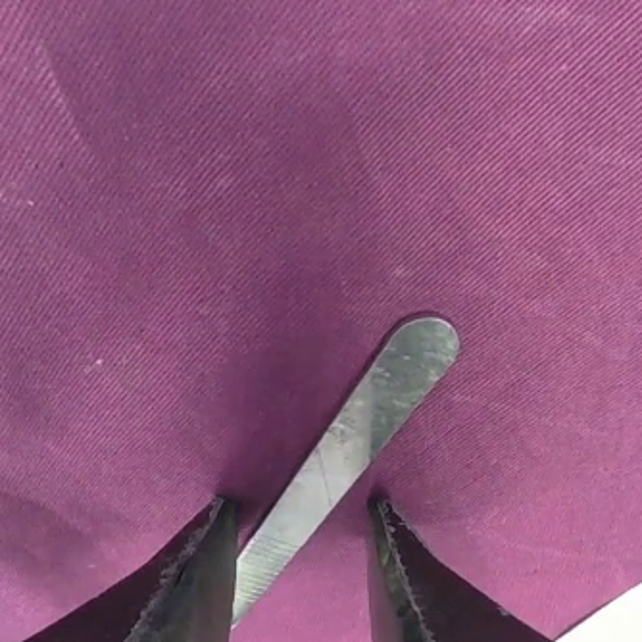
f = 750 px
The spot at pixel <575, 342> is 0 millimetres above the table.
